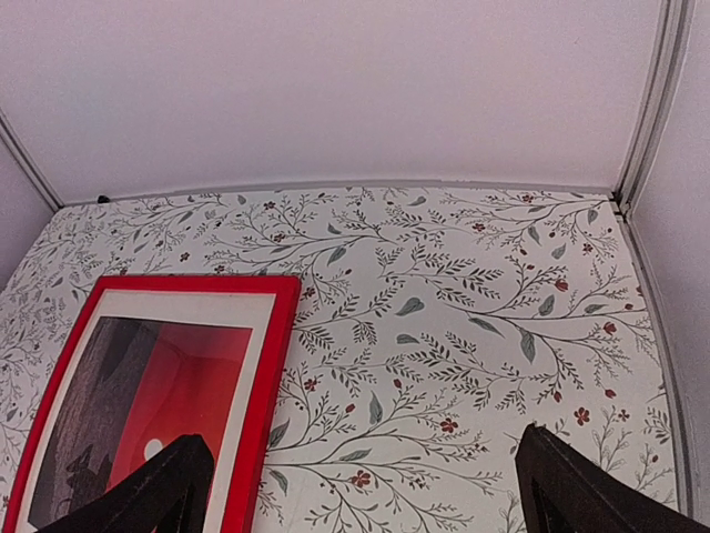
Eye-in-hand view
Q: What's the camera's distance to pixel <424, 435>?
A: The camera is 0.308 meters from pixel <424, 435>.
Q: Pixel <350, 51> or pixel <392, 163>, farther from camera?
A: Farther: pixel <392, 163>
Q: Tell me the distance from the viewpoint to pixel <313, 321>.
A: Its depth is about 0.405 meters.
